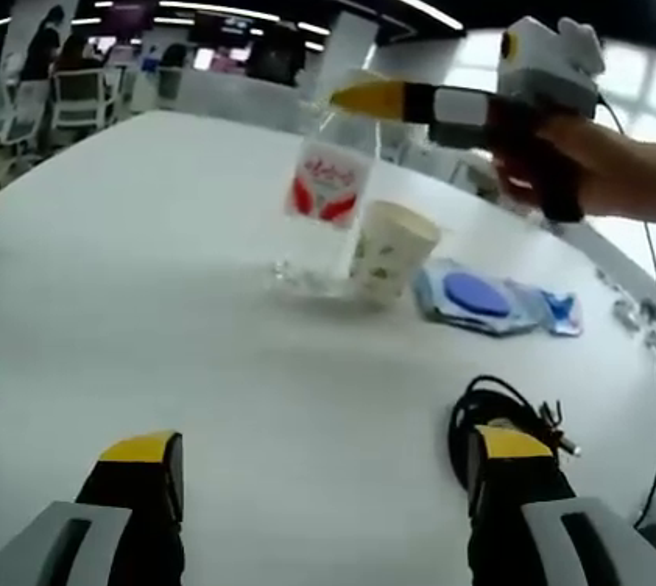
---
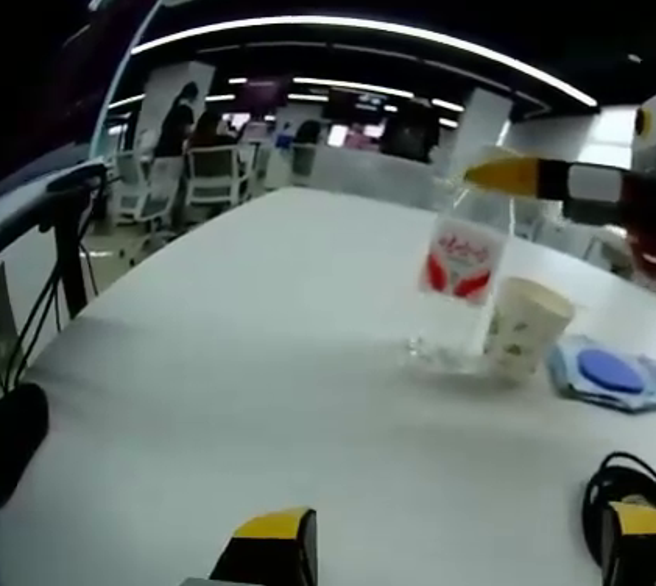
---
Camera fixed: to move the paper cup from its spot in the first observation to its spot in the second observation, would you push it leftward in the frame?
no
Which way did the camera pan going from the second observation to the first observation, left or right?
right
